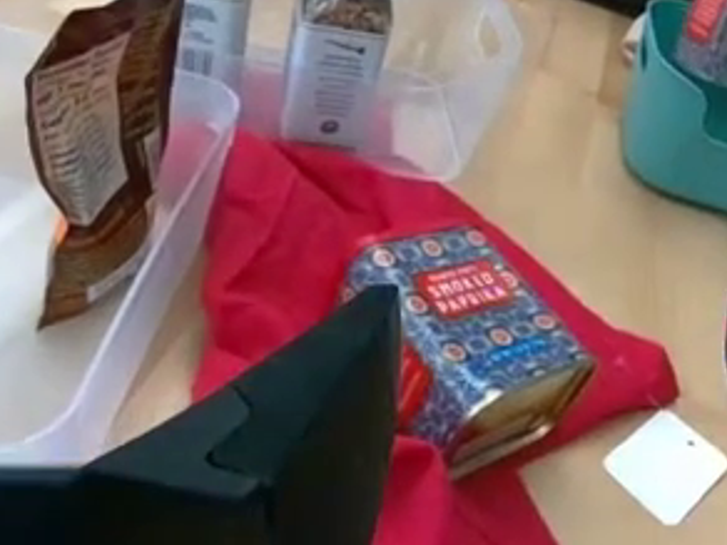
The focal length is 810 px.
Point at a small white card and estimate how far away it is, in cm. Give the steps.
Pixel: (666, 464)
Endpoints: (633, 434), (701, 496)
Span in the image = √((701 − 633)² + (496 − 434)²) = 92 px
Real span ≈ 3.4 cm
Depth = focal length × real span / span in the image = 810 × 3.4 / 92 = 29.9 cm
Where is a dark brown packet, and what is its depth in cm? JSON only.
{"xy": [105, 63], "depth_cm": 25.8}
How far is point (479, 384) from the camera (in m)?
0.259
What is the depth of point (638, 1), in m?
0.745
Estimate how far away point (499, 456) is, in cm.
28.8
